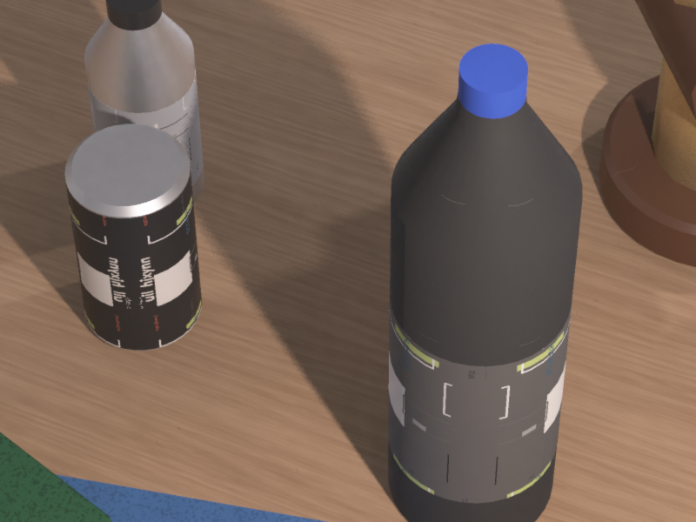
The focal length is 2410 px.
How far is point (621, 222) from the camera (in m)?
1.388
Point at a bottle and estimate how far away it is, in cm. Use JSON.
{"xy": [480, 302], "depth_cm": 109.9}
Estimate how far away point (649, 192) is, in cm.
136.6
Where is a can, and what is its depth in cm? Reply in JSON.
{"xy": [135, 236], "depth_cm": 126.0}
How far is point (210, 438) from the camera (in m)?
1.303
